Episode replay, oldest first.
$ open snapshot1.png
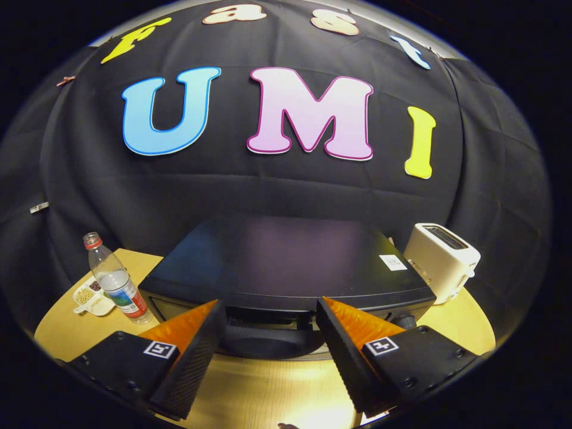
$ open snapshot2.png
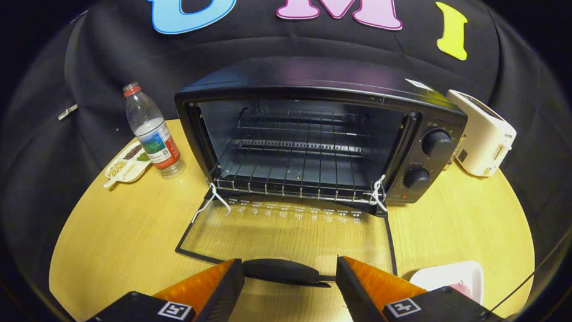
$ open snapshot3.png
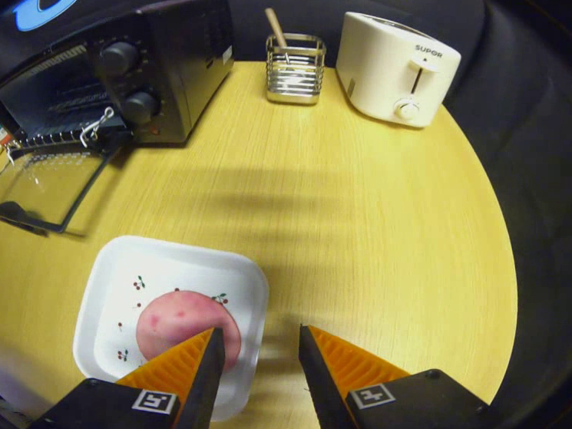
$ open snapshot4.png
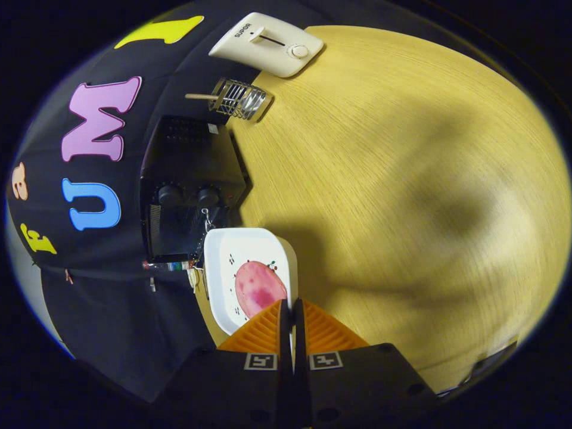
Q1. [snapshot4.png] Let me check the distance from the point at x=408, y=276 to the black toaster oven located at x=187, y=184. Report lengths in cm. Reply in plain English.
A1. My estimate is 31.5cm.

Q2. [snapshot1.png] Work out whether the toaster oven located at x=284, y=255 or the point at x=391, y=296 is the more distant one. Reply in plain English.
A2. The toaster oven located at x=284, y=255, I'd say.

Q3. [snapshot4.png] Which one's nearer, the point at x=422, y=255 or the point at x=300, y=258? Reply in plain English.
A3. the point at x=422, y=255

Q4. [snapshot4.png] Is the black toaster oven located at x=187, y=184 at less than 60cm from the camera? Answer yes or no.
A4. yes

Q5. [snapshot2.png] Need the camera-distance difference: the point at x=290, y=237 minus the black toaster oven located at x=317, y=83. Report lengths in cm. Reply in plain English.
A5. The point at x=290, y=237 is farther by 6.6cm.

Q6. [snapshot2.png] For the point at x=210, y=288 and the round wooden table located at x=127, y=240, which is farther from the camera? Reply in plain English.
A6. The round wooden table located at x=127, y=240, it's more distant.

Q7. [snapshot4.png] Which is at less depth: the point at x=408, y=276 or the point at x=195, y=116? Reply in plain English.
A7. That's the point at x=408, y=276.

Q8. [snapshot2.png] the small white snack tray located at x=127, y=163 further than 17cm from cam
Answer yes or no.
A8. yes

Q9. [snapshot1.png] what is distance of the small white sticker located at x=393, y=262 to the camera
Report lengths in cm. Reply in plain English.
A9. I'd estimate 21.8cm.

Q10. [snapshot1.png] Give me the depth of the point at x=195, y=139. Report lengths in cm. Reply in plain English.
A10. The point at x=195, y=139 sits about 44.5cm away.

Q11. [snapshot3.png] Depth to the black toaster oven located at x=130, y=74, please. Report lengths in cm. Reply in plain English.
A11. Maybe 15.5cm.

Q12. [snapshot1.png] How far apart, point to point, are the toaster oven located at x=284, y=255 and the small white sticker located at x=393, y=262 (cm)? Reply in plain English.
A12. The distance is about 14.1cm.

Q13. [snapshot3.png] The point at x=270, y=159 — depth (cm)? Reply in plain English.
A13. Approximately 26.4cm.

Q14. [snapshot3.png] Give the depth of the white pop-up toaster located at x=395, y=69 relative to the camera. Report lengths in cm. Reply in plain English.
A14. I'd say 23.1cm.

